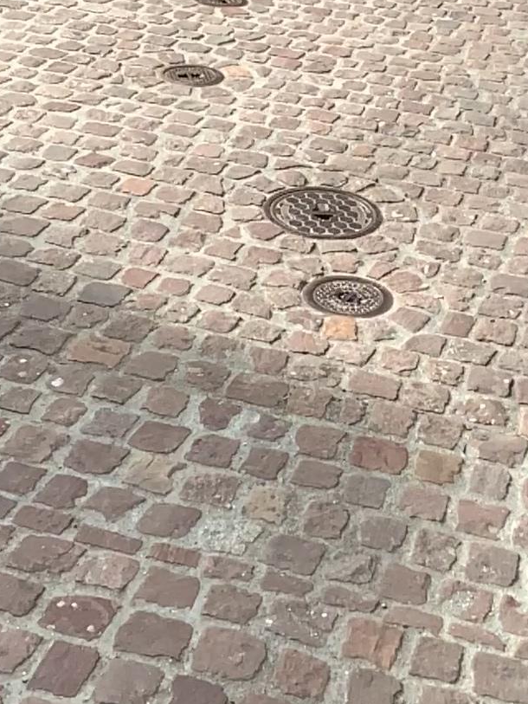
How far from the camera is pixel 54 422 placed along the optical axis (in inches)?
103

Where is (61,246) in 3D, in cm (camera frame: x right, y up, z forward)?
(-47, 24, 321)

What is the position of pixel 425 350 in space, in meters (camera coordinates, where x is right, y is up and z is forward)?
(0.34, 0.00, 2.92)

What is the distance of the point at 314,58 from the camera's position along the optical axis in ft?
14.6

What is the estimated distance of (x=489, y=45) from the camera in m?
4.71

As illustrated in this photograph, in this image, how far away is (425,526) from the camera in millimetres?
2420

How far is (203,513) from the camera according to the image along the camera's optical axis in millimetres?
2422

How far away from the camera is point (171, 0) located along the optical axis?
489 cm

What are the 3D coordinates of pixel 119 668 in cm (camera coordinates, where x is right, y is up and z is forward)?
(-21, -46, 207)

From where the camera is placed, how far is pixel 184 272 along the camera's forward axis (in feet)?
10.3

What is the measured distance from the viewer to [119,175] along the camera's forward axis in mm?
3554

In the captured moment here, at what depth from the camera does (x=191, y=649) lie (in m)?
2.12
